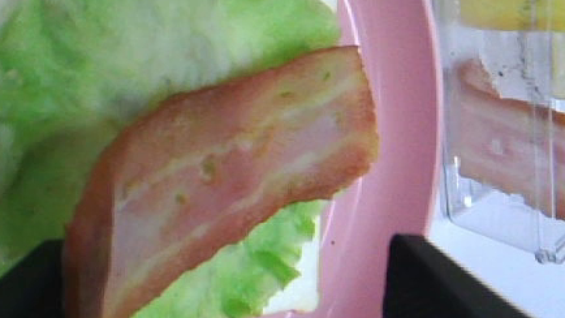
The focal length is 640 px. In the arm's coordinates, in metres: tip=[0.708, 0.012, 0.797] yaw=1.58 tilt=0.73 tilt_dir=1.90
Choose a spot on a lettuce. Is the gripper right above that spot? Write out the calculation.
Lettuce: pixel (142, 25)
Where the gripper would land: (132, 235)
Gap right in the picture ~ 0.009 m
Gap up in the picture ~ 0.047 m
Picture right, in the arm's axes = (cos(yaw), sin(yaw)) = (cos(1.58), sin(1.58)) = (-0.009, 1.000)
Picture up, in the arm's axes = (-sin(yaw), cos(yaw)) = (-1.000, -0.009)
Move = gap right * picture right + gap up * picture up = 0.009 * (-0.009, 1.000) + 0.047 * (-1.000, -0.009) = (-0.047, 0.009) m
Target = tip + move = (0.708, 0.012) + (-0.047, 0.009) = (0.661, 0.021) m
Distance to move = sqrt((-0.047)**2 + 0.009**2) = 0.048 m
Lined up (within 0.02 m)? 0.048 >= 0.02, so no
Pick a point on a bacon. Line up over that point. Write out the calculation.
Bacon: pixel (220, 173)
Where the gripper would land: (132, 235)
Gap right in the picture ~ 0.028 m
Gap up in the picture ~ 0.010 m
Picture right, in the arm's axes = (cos(yaw), sin(yaw)) = (cos(1.58), sin(1.58)) = (-0.009, 1.000)
Picture up, in the arm's axes = (-sin(yaw), cos(yaw)) = (-1.000, -0.009)
Move = gap right * picture right + gap up * picture up = 0.028 * (-0.009, 1.000) + 0.010 * (-1.000, -0.009) = (-0.010, 0.028) m
Target = tip + move = (0.708, 0.012) + (-0.010, 0.028) = (0.698, 0.040) m
Distance to move = sqrt((-0.010)**2 + 0.028**2) = 0.030 m
Lined up before the move (within 0.02 m)? 0.030 >= 0.02, so no
